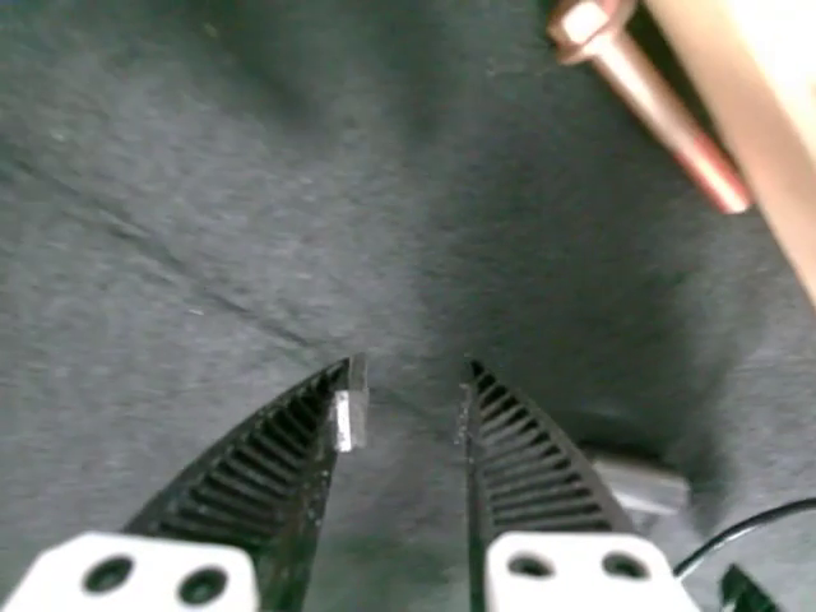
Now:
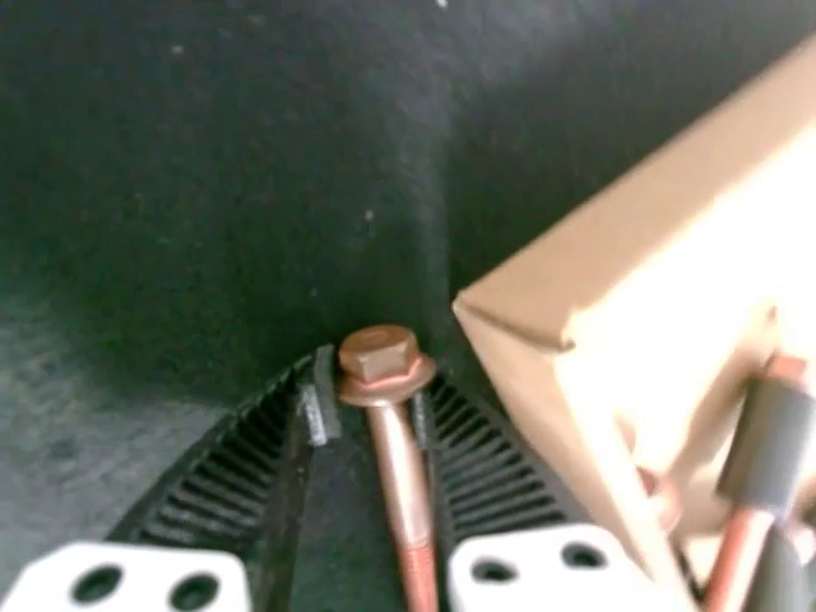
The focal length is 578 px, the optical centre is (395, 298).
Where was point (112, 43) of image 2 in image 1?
out of view
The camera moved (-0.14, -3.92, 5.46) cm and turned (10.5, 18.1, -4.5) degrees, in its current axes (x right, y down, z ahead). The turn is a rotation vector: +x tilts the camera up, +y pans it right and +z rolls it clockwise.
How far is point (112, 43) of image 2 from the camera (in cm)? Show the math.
Match in image 1: out of view, so can't triangulate
Estimated depth ≈ 9.3 cm
